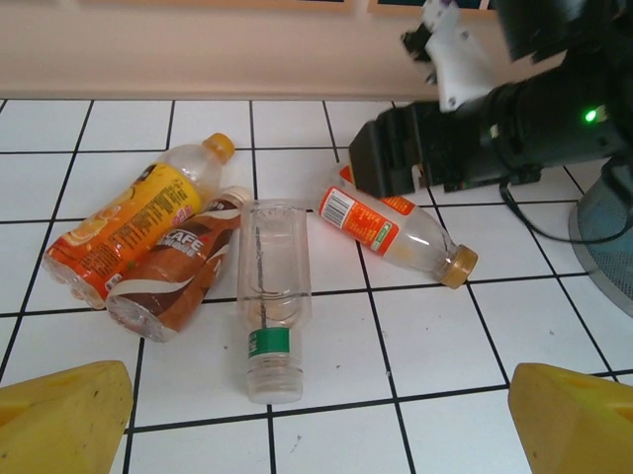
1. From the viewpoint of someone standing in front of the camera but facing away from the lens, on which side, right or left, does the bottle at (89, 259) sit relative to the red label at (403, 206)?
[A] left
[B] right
[A] left
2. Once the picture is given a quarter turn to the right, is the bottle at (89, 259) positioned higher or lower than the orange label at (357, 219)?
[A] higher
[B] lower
[A] higher
